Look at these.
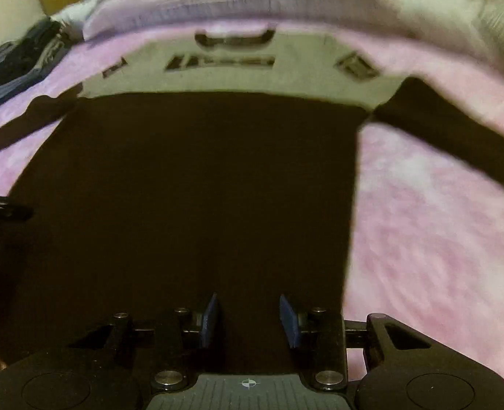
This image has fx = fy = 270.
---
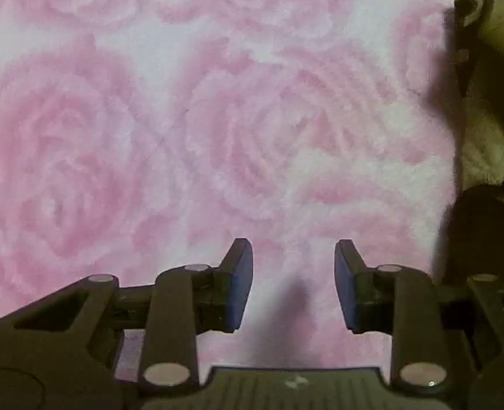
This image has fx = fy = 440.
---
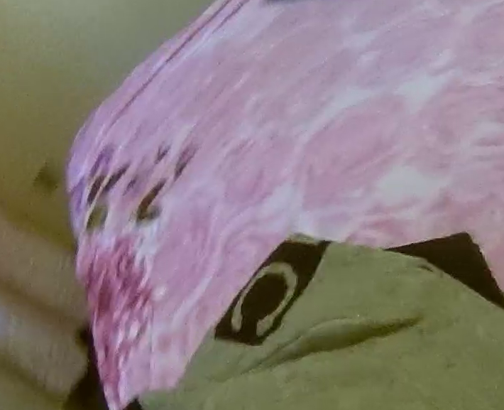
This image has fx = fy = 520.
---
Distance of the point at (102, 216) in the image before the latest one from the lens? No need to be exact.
~0.18 m

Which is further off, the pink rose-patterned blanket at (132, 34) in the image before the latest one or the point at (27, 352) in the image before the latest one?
The pink rose-patterned blanket at (132, 34) in the image before the latest one

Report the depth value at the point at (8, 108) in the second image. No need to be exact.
~0.18 m

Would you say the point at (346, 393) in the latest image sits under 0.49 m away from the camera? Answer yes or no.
Yes

